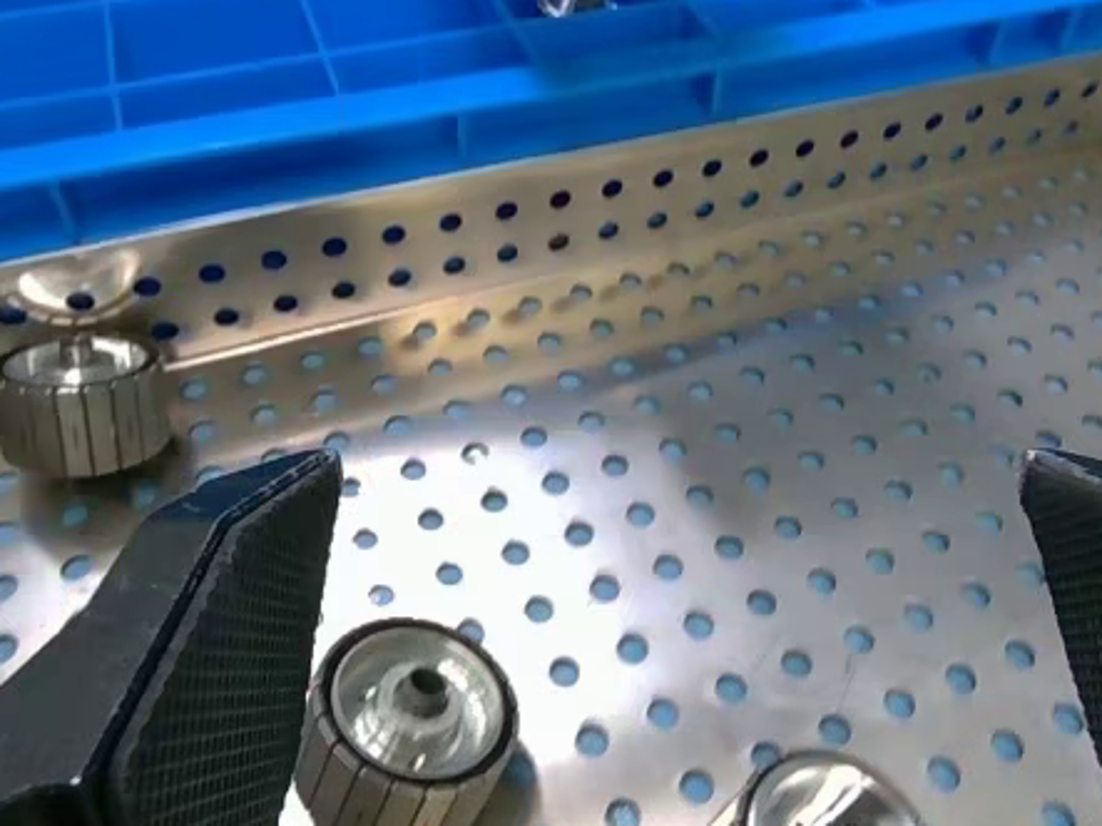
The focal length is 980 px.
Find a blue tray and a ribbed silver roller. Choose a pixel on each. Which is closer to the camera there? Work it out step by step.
Blue tray: pixel (70, 26), depth ≈ 30.0 cm
Ribbed silver roller: pixel (75, 399), depth ≈ 19.9 cm
Comparison: 19.9 < 30.0
Closer to the camera: ribbed silver roller
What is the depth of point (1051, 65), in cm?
29.3
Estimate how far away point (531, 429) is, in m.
0.237
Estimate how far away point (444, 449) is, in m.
0.231
